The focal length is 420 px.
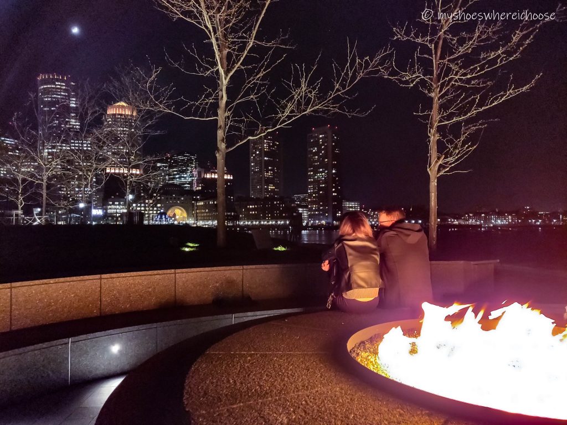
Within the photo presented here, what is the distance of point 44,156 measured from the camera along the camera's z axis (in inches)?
993

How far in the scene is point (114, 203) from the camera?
5544 cm

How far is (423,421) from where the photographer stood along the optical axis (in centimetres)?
273

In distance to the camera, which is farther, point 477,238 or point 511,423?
point 477,238

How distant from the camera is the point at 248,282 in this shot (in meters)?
8.52

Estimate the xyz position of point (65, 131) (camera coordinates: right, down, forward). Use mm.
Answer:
(-13760, -5088, 26391)

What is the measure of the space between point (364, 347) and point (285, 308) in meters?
3.18

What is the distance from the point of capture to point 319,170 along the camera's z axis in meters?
74.4

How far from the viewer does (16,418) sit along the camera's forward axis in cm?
462

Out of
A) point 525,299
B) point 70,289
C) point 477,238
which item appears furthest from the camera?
point 477,238

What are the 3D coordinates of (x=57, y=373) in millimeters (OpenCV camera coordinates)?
(-2942, 2105, 5449)

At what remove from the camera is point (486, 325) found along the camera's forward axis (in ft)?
17.2

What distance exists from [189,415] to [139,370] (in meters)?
1.26

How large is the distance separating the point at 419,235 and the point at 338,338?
1.84m

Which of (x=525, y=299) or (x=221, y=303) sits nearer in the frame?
(x=221, y=303)

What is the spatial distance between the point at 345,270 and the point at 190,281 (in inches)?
145

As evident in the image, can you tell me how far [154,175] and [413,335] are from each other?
25.0 metres

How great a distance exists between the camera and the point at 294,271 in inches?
355

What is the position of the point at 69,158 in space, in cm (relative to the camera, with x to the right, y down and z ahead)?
(-1273, -321, 2486)

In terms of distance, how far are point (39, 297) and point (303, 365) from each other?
4.66 meters

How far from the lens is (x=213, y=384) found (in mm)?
3518

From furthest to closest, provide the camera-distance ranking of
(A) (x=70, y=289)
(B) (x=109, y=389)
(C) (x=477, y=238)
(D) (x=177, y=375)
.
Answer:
1. (C) (x=477, y=238)
2. (A) (x=70, y=289)
3. (B) (x=109, y=389)
4. (D) (x=177, y=375)
